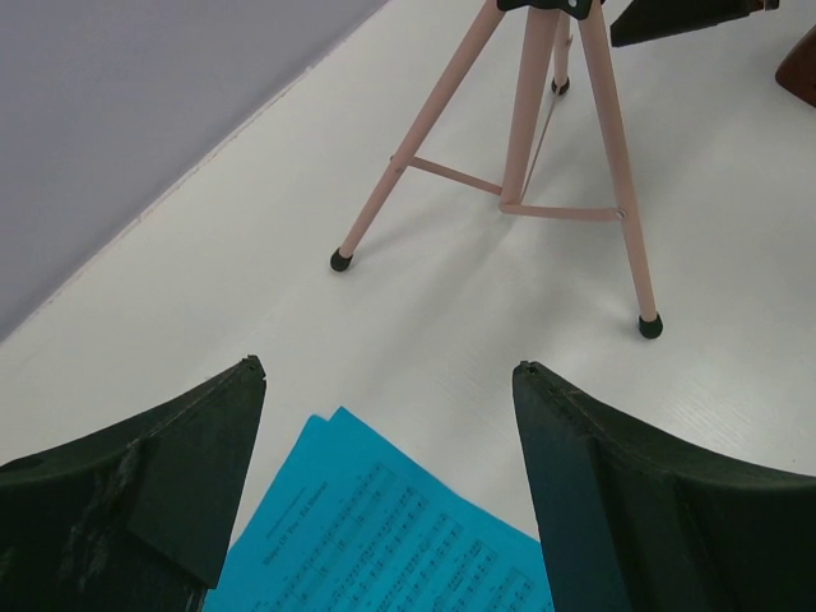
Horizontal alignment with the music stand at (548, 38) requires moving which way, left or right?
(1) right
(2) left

1

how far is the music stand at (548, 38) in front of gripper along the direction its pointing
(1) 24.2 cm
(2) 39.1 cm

1

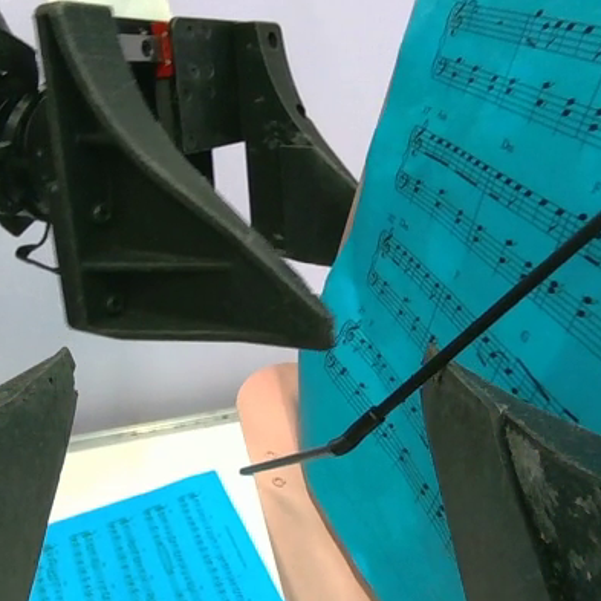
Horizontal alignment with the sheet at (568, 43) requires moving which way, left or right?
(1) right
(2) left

1

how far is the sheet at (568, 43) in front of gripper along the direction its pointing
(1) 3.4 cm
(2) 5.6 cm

2

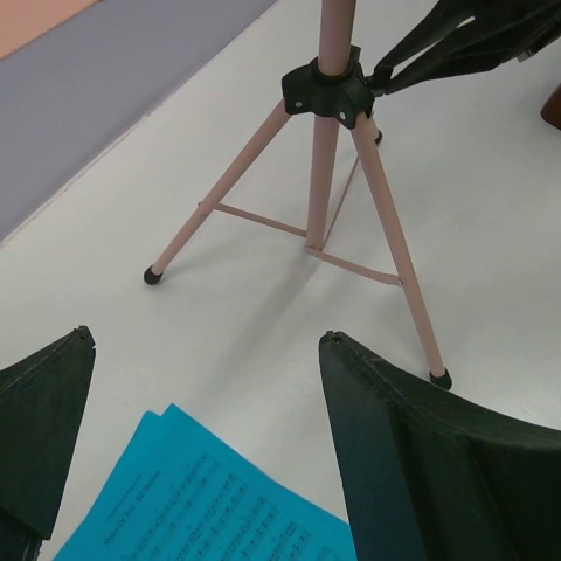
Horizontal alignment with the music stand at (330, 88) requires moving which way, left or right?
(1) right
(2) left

1

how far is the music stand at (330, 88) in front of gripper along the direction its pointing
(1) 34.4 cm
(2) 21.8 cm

2

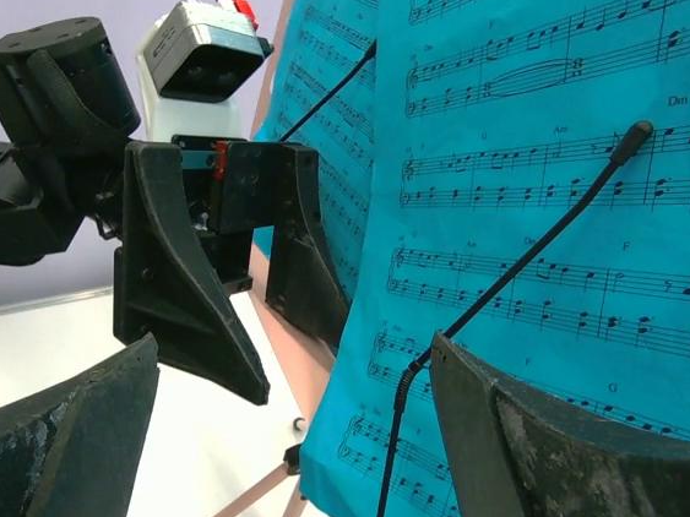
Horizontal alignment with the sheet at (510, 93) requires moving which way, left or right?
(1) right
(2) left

1

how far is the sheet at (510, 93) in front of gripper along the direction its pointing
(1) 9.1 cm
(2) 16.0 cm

1

